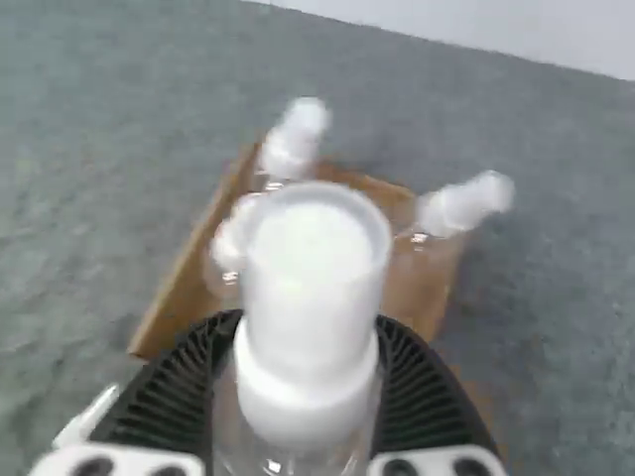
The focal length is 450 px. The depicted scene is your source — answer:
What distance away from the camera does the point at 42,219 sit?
1.221 ft

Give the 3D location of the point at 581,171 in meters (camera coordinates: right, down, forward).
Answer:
(0.251, -0.067, 0.442)

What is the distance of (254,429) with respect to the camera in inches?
4.24

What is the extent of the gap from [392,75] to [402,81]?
0.013m

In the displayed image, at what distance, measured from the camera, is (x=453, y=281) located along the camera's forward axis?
1.235 ft

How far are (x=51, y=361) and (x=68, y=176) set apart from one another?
162 mm

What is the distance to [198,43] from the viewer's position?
1.578ft

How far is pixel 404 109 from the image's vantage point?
18.31 inches

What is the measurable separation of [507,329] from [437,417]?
29.8cm

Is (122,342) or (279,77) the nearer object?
(122,342)

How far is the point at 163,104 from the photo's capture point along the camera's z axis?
1.439ft

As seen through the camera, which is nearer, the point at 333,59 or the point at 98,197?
the point at 98,197

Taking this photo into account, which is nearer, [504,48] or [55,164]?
[55,164]

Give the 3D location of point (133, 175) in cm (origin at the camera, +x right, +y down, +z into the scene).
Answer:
(-17.2, -5.7, 39.9)

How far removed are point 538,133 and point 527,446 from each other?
0.301 meters

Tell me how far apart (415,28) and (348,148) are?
0.179 meters

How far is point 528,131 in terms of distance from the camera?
46.0cm

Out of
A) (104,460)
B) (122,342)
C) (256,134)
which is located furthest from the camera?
(256,134)

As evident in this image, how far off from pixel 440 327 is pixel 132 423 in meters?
0.300

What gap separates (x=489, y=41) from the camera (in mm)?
499

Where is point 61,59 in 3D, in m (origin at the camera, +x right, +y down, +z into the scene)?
(-0.270, -0.183, 0.455)

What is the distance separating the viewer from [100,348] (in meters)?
0.330

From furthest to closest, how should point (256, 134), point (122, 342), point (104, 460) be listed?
point (256, 134), point (122, 342), point (104, 460)
